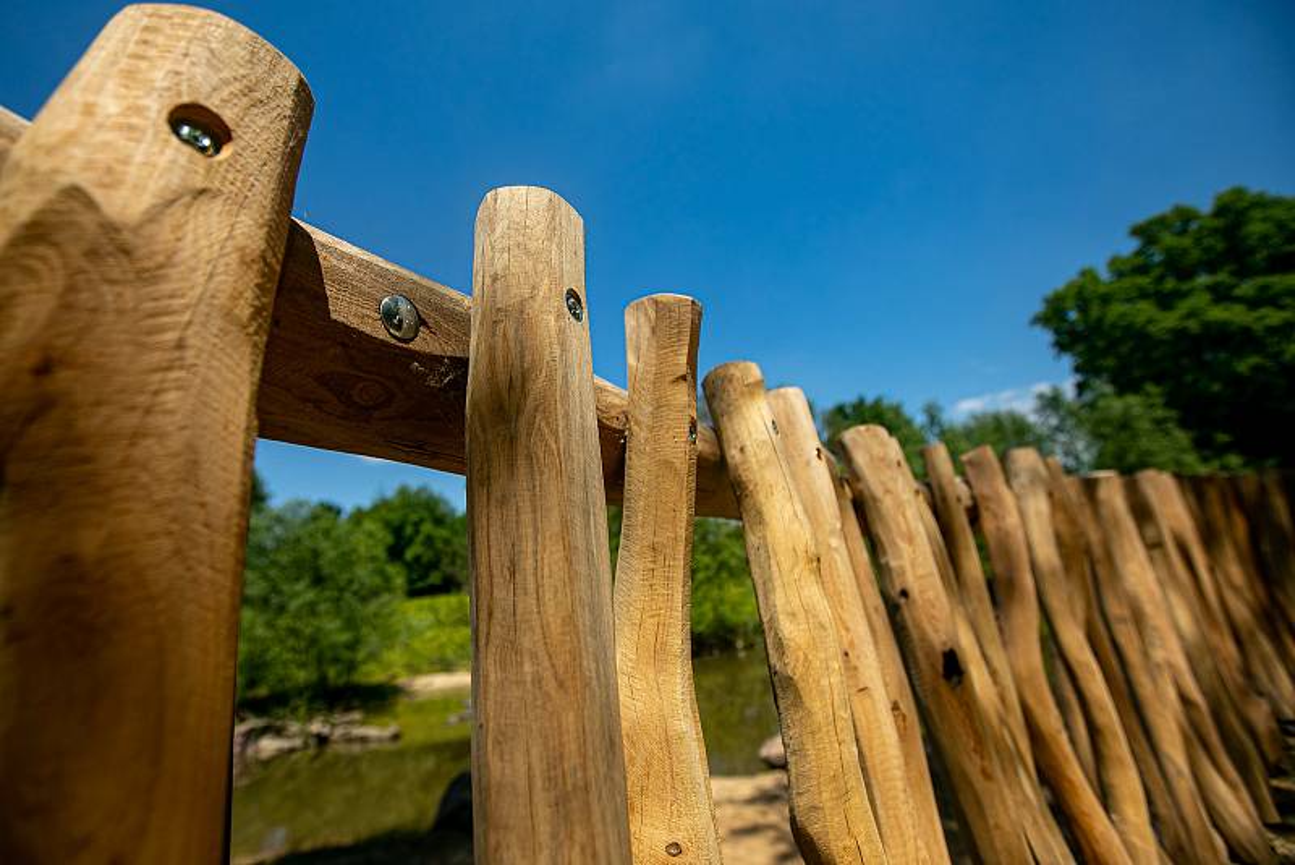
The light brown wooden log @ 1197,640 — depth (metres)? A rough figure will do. 2.12
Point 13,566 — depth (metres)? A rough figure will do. 0.61
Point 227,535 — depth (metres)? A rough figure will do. 0.68
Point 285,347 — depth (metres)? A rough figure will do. 0.83
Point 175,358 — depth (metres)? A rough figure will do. 0.68
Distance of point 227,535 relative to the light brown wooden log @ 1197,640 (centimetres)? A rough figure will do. 247
